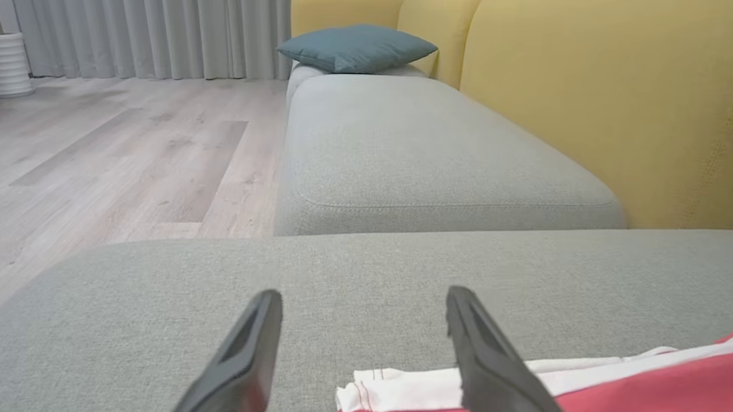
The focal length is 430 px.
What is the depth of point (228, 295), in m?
0.35
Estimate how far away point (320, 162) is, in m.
0.71
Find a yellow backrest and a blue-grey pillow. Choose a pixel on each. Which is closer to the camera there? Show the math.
Yellow backrest: at (711, 79), depth ≈ 57.1 cm
Blue-grey pillow: at (359, 49), depth ≈ 156.8 cm
Comparison: 57.1 < 156.8
Answer: yellow backrest
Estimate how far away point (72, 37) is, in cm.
315.8
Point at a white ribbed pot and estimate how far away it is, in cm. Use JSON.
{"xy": [11, 83], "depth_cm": 256.2}
